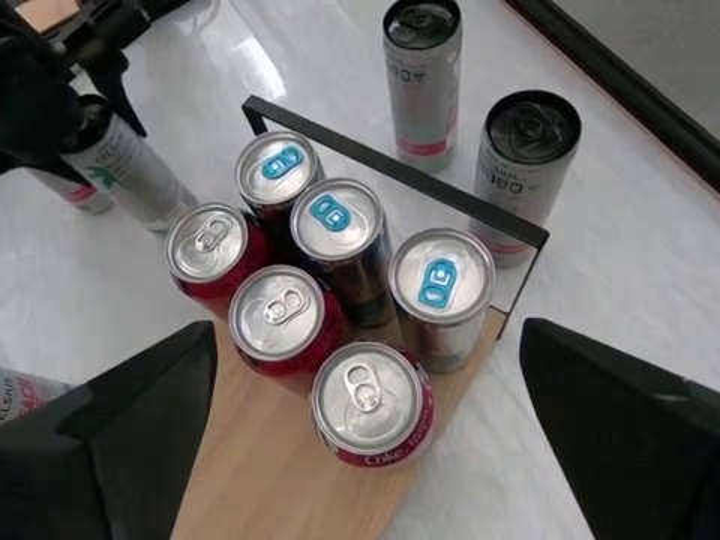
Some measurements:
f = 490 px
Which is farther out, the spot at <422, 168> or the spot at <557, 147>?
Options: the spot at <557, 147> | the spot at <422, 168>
the spot at <422, 168>

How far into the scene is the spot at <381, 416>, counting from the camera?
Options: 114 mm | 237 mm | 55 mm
237 mm

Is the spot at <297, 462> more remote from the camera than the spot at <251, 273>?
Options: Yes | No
Yes

